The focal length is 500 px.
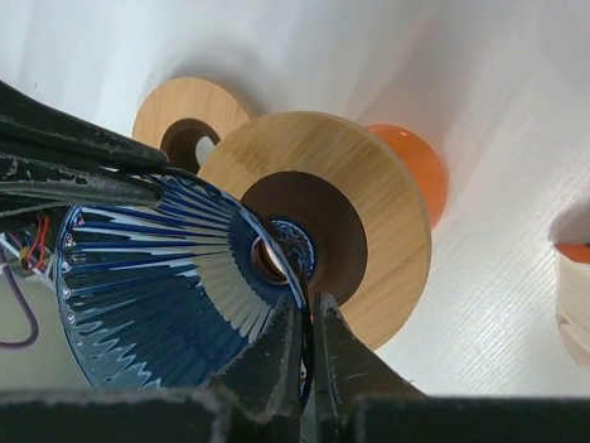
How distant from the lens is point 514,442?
0.098 feet

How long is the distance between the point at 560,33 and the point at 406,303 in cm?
19.1

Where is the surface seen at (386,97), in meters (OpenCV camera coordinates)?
(0.062, -0.083, 0.333)

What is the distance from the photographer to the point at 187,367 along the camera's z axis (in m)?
0.185

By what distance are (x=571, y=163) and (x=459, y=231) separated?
8.0 centimetres

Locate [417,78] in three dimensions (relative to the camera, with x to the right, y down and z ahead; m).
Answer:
(0.080, -0.092, 0.321)

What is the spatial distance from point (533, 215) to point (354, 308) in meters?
0.159

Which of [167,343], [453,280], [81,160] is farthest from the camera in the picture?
[453,280]

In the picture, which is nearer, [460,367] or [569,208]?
[569,208]

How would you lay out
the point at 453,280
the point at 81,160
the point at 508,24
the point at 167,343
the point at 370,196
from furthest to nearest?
the point at 453,280 > the point at 508,24 > the point at 370,196 > the point at 167,343 > the point at 81,160

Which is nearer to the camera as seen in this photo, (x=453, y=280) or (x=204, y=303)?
(x=204, y=303)

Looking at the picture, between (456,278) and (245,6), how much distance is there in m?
0.245

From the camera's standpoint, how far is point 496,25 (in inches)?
11.64

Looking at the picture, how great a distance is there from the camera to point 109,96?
0.434m

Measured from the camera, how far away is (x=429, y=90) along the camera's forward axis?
12.61 inches

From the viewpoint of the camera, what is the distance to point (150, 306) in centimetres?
19.0

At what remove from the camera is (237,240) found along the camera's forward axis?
0.676 ft

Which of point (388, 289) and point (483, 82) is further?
point (483, 82)

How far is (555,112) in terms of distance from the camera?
29.2 centimetres

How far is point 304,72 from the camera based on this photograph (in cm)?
35.4

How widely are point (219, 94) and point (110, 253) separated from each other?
20.7cm

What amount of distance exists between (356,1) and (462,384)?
0.916 feet

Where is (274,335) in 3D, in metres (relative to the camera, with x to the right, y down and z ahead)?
(-0.004, 0.024, 0.104)
